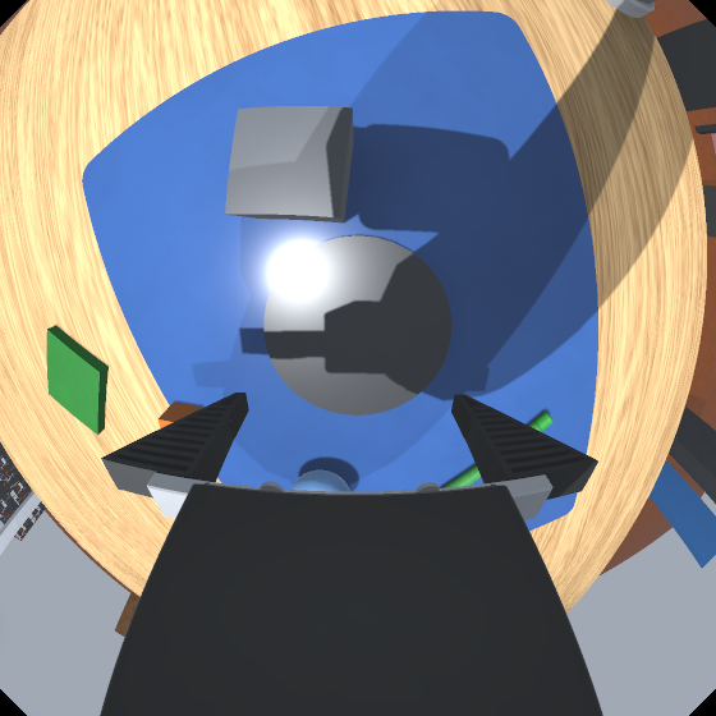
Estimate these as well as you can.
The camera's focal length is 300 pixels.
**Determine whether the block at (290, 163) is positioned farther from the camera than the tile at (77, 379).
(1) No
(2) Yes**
(1) No

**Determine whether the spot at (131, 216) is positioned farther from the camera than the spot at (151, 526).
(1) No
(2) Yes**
(1) No

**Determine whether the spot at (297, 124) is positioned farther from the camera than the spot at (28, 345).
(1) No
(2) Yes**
(1) No

